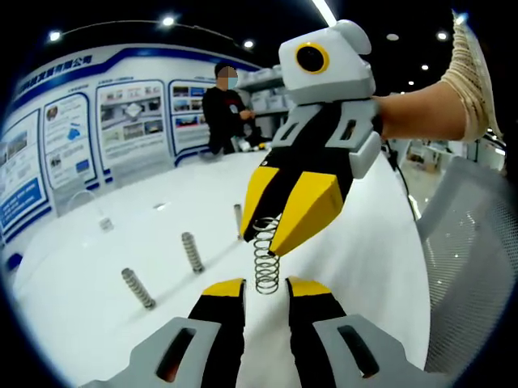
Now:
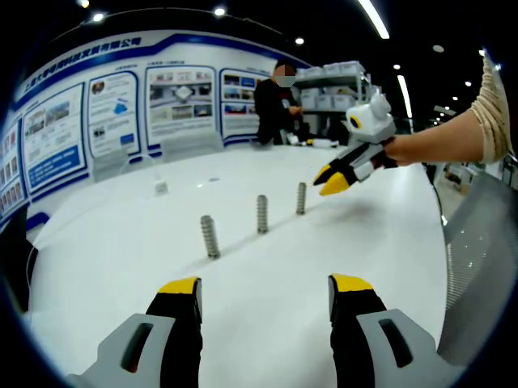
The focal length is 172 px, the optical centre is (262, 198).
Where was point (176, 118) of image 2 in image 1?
[128, 137]
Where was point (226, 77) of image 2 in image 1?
[175, 89]
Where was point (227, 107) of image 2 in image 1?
[177, 120]
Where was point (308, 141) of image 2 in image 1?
[260, 146]
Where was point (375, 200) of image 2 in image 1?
hidden
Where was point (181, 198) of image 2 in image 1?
[125, 233]
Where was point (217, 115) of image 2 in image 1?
[168, 129]
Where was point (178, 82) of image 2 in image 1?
[128, 99]
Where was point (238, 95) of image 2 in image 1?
[188, 107]
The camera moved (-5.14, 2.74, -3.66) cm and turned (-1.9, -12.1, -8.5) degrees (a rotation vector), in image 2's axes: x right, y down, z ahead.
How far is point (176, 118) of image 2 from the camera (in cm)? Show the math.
Match in image 1: (128, 137)
Lens distortion: too large to triangulate
Depth by eye ~ 176.3 cm
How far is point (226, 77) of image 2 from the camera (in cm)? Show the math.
Match in image 1: (175, 89)
Lens distortion: too large to triangulate
Depth by eye ~ 194.7 cm
